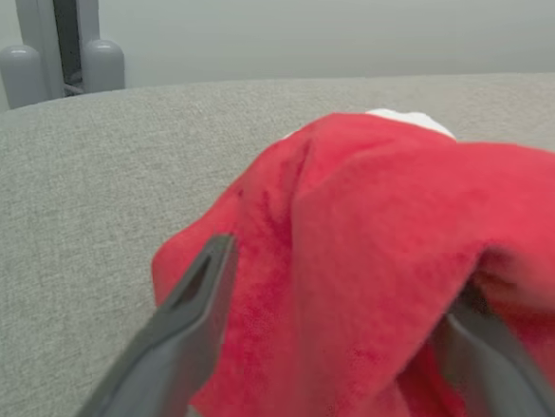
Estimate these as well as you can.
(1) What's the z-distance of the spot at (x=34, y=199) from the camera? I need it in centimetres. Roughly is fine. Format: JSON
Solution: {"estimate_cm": 21}
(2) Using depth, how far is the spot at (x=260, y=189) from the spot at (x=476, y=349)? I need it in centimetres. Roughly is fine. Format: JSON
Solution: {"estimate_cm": 7}
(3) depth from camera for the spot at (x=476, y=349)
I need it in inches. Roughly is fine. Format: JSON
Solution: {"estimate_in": 3}
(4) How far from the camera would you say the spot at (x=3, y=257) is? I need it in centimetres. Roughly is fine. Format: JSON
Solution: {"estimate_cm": 19}
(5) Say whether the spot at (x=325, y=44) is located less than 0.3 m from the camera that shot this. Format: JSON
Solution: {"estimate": false}
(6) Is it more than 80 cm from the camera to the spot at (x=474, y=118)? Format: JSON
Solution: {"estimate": false}
